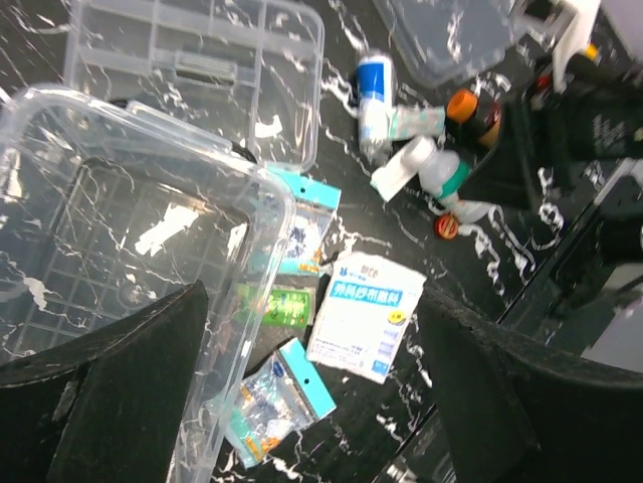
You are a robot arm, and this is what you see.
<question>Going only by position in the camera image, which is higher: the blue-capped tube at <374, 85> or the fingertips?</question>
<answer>The blue-capped tube at <374, 85></answer>
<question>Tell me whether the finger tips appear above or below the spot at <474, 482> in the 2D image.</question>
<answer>Above</answer>
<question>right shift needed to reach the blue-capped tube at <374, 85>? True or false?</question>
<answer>True</answer>
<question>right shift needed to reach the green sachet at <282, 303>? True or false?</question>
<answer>False</answer>
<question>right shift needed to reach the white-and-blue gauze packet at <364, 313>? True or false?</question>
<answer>True</answer>
